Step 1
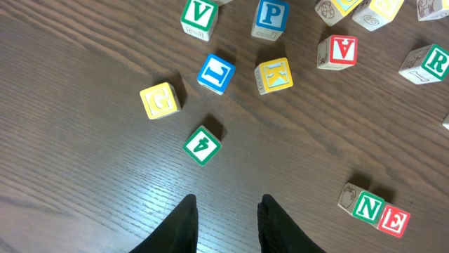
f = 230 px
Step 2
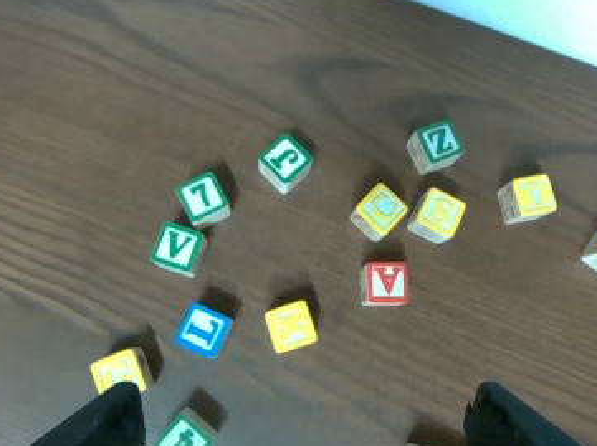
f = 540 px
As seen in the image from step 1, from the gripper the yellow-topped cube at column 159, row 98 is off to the left.
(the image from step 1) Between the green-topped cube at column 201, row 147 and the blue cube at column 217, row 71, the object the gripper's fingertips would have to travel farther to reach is the blue cube.
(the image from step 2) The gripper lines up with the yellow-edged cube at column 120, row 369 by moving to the left.
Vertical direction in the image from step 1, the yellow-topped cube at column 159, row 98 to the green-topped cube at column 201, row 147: down.
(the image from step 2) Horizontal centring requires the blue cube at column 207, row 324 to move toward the right.
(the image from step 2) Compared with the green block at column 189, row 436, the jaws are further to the right in the image.
